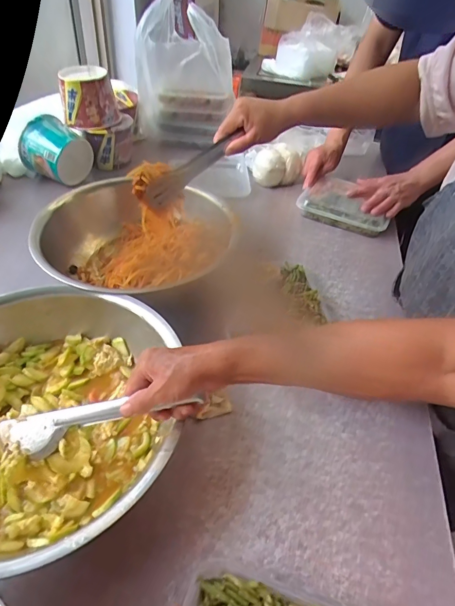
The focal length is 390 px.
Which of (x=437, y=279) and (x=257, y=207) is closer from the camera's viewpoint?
(x=437, y=279)

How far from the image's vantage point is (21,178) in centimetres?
97.9

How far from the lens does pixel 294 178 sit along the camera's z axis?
3.385ft

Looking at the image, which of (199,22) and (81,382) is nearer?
(81,382)

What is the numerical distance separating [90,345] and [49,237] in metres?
0.235

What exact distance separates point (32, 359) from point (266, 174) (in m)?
0.691

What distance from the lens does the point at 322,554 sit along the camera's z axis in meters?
0.438

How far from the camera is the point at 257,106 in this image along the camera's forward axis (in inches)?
23.22

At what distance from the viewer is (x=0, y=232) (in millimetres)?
842

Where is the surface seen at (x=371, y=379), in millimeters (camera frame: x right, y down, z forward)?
(126, 67, 338)

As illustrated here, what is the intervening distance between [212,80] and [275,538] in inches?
42.69

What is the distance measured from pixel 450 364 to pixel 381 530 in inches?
10.48

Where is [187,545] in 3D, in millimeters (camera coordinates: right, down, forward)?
(-45, 278, 443)

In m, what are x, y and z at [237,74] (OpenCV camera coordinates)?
(0.057, -1.306, 2.206)

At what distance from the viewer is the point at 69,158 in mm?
930

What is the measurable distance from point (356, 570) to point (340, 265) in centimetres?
53.9

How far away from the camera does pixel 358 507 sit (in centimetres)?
47.1

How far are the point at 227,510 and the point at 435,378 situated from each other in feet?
0.951

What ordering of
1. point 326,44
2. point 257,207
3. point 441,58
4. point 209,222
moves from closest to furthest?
point 441,58 < point 209,222 < point 257,207 < point 326,44

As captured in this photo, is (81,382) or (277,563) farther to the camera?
(81,382)

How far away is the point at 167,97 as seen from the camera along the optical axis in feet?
3.555

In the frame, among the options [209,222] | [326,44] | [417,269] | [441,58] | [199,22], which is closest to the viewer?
[441,58]

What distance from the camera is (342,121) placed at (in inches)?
24.28
